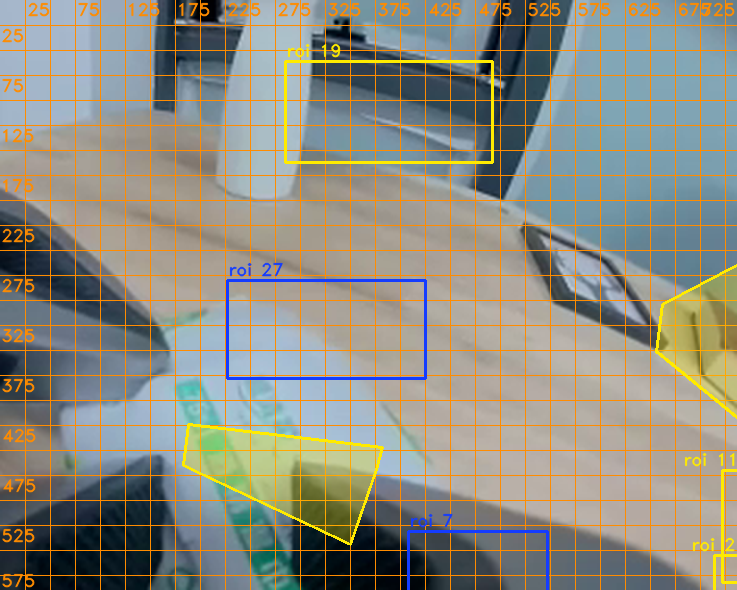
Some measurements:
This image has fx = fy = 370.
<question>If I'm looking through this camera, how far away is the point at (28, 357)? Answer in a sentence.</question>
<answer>In this image, the depth of the point at (28, 357) is roughly 7.1cm.</answer>
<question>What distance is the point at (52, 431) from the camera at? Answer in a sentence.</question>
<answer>The camera sees the point at (52, 431) at a depth of 12.0cm.</answer>
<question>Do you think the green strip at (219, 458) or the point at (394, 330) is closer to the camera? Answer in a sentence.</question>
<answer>In the depth comparison of the green strip at (219, 458) and the point at (394, 330), the closer one is the green strip at (219, 458).</answer>
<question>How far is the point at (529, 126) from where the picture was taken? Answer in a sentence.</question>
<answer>The range from the camera to the point at (529, 126) is 80.6cm.</answer>
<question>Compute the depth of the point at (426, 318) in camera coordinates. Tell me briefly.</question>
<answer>From the lens, the point at (426, 318) is about 29.9cm away.</answer>
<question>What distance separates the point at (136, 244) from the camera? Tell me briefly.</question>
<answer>The point at (136, 244) sits 25.4cm from the camera.</answer>
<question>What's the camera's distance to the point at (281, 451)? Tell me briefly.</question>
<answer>The depth at the point at (281, 451) is 12.4cm.</answer>
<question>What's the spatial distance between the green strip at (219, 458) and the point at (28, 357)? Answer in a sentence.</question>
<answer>Measured point to point, the green strip at (219, 458) and the point at (28, 357) are 7.1cm apart.</answer>
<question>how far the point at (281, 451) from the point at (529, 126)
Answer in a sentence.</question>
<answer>Between the point at (281, 451) and the point at (529, 126), the distance is 89.3cm.</answer>
